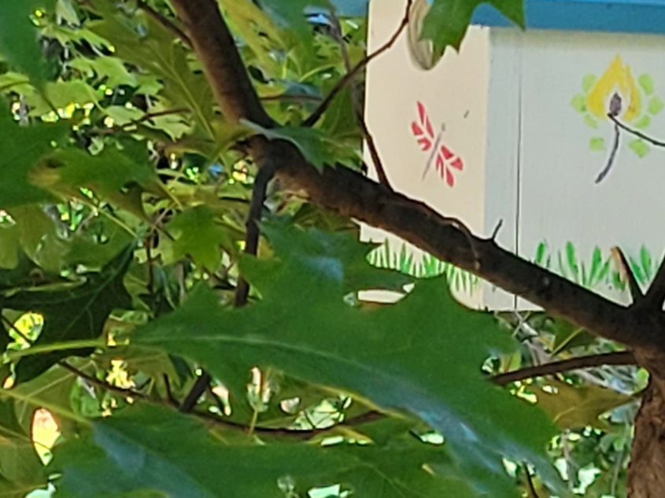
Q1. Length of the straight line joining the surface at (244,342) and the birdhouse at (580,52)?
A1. approximately 0.374 m

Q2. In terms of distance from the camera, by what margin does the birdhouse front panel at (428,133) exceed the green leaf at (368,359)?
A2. approximately 0.411 m

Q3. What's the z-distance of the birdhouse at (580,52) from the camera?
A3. approximately 1.110 m

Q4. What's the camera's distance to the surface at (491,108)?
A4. approximately 1.094 m

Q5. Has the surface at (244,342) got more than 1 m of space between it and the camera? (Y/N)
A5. N

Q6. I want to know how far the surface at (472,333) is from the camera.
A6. approximately 0.782 m

